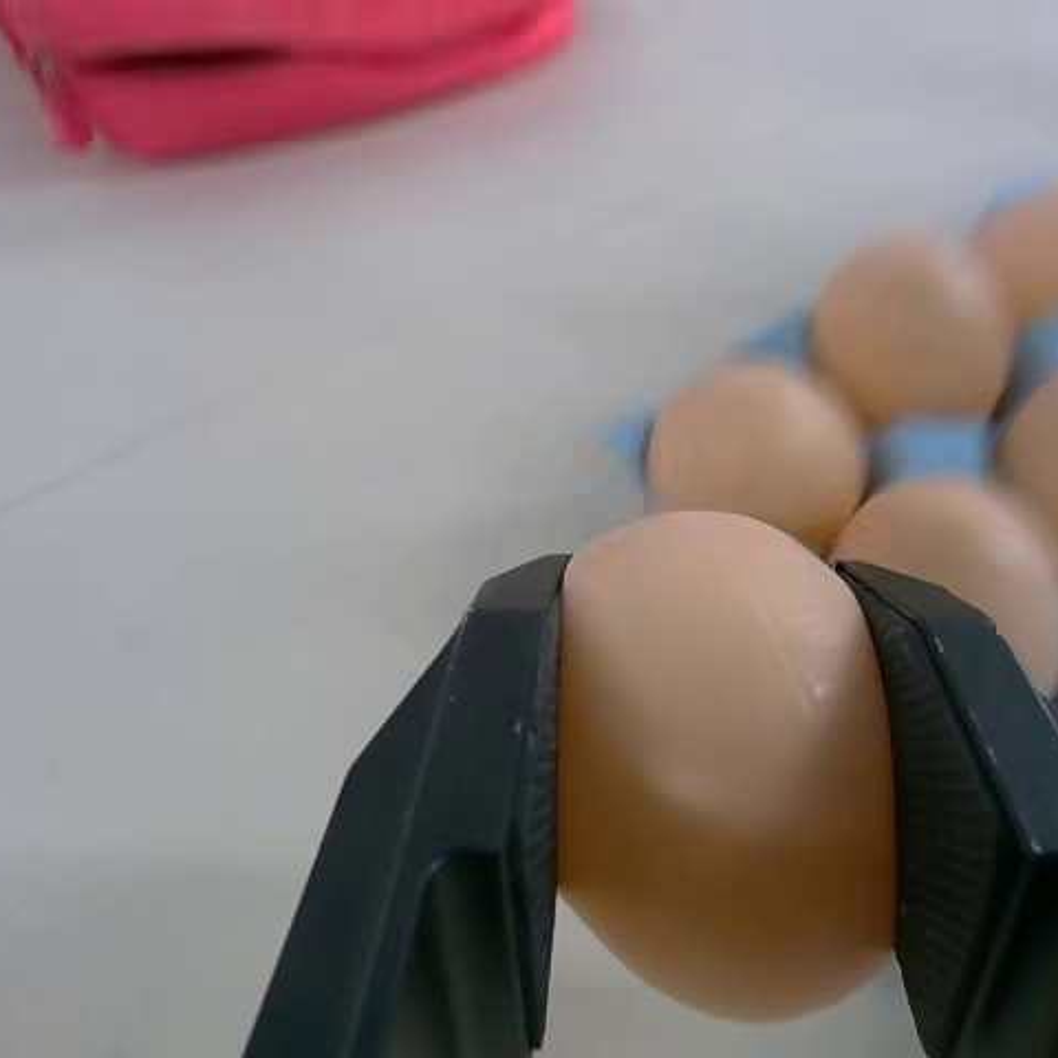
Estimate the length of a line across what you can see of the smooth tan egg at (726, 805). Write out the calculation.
Real size ≈ 5.1 cm
Endpoints: (726, 514), (726, 1017)
Size in pixels = 1017 − 514 = 503 px
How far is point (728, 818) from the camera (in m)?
0.07
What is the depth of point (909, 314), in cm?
16.8
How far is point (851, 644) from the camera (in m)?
0.08
